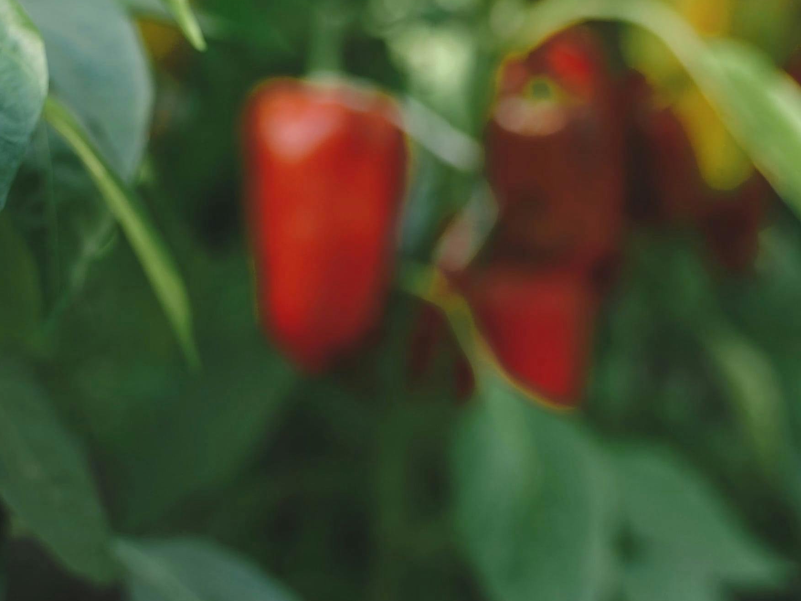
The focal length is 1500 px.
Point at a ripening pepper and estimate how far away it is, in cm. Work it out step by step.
Position in the image: (321, 210)
Edges: (321, 83), (321, 368)
Size in the image = 368 - 83 = 285 px
True size ≈ 11.0 cm
Depth = focal length · true size / size in the image = 1500 · 11.0 / 285 = 57.9 cm
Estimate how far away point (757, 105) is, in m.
0.501
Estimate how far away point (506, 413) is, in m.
0.586
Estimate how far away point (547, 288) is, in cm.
62.8
